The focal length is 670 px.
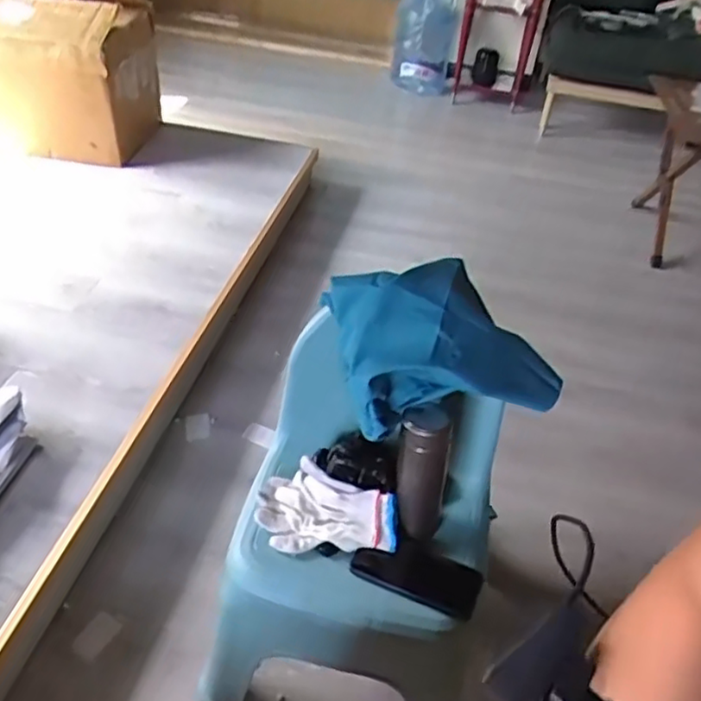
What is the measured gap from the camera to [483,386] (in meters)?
0.832

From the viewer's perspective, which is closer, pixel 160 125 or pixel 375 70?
pixel 160 125

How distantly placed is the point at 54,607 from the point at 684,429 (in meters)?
1.338

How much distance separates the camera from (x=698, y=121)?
2.070m

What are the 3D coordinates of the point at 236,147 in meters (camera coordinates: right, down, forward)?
(-0.334, -0.598, 1.959)

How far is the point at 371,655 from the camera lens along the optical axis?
2.698ft

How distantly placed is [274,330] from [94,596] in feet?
2.265

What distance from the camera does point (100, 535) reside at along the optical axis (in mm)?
1059

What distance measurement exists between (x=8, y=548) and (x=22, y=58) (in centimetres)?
114.9

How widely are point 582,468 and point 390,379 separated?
743mm

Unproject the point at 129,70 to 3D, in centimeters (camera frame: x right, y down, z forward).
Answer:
(-56.2, -71.4, 169.9)

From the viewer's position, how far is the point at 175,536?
1165 mm

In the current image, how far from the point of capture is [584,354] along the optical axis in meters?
1.606

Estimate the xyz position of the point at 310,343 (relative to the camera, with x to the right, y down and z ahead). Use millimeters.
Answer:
(-55, -10, 908)

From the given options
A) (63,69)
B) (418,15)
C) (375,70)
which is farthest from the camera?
(375,70)

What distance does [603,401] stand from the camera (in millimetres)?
1536

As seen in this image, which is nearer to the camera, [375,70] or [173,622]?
[173,622]

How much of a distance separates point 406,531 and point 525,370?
261 mm

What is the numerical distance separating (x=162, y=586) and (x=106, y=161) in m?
1.129

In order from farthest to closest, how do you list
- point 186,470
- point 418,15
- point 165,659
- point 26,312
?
point 418,15 → point 26,312 → point 186,470 → point 165,659

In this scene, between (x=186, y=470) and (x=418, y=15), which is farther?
(x=418, y=15)

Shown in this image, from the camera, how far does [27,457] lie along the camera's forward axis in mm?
1074

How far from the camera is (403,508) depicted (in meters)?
0.853
